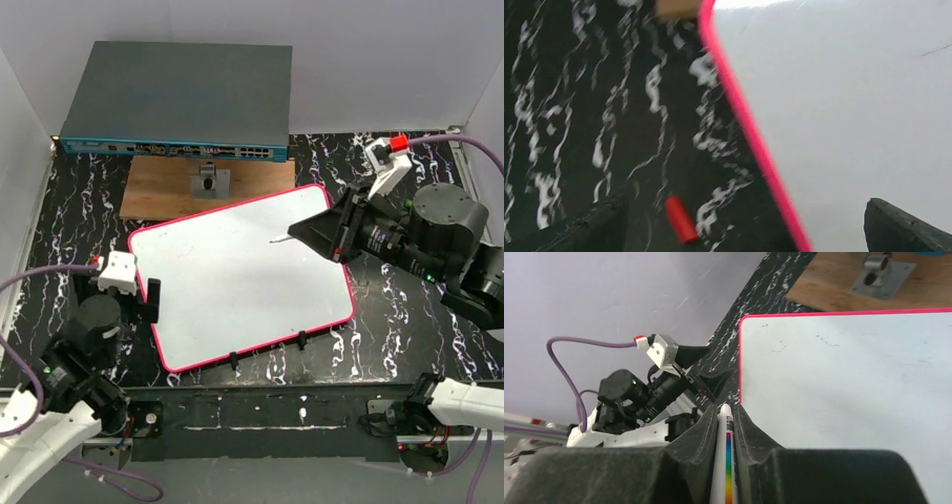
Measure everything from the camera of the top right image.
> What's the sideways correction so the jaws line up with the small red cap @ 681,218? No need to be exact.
It comes to 5 centimetres to the left.
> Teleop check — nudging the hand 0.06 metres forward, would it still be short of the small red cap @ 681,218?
Yep.
